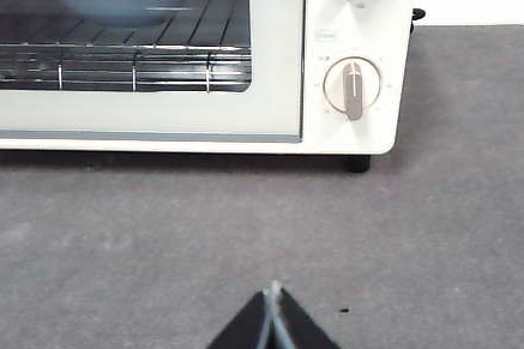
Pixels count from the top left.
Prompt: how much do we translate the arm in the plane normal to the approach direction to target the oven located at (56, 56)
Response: Left 14.1 cm, then up 3.1 cm.

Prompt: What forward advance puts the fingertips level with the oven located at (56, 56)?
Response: 24.5 cm.

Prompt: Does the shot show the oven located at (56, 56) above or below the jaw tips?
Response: Above.

